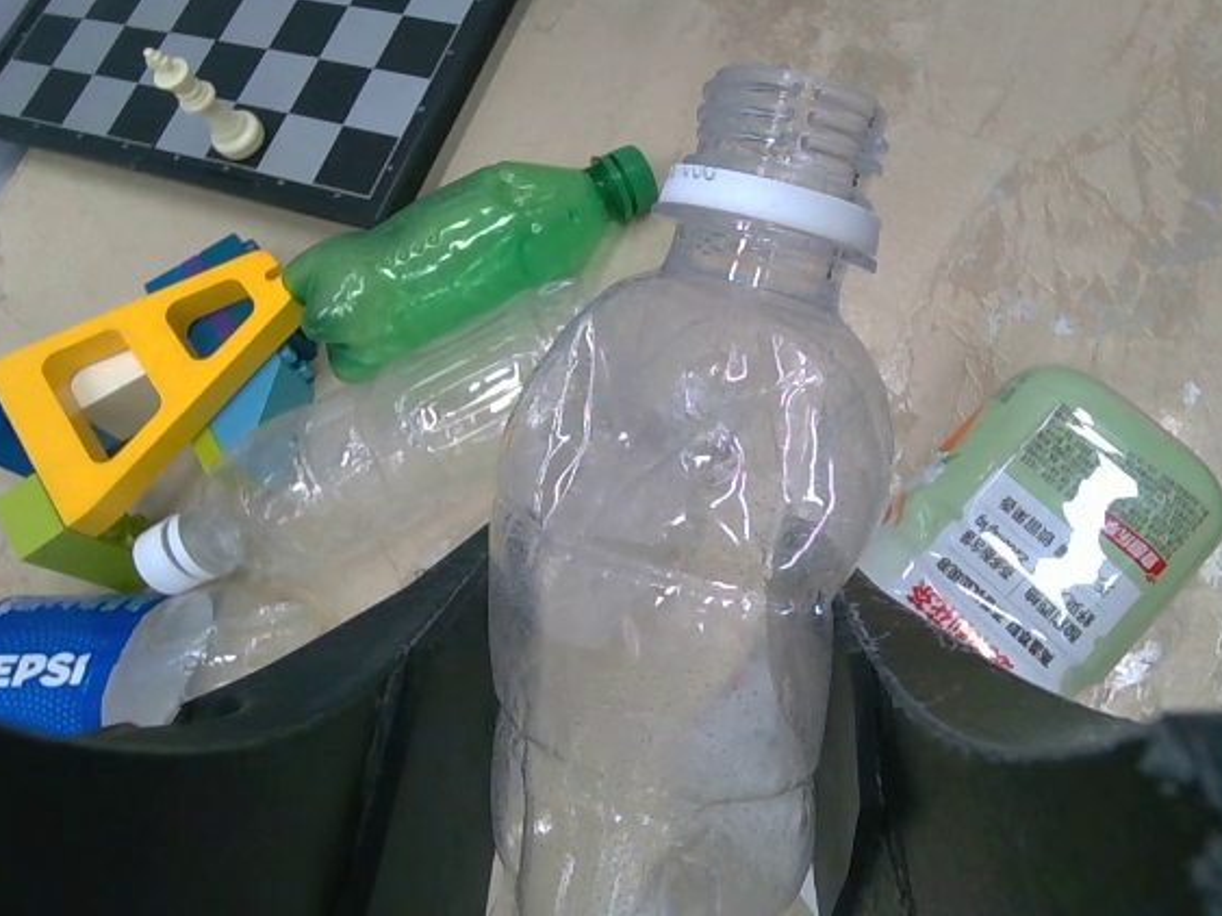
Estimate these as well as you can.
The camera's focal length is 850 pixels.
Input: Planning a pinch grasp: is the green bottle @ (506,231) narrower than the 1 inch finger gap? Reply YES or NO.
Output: NO
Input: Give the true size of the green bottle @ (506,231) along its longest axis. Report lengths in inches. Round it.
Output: 6
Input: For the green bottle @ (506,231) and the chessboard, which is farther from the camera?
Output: chessboard
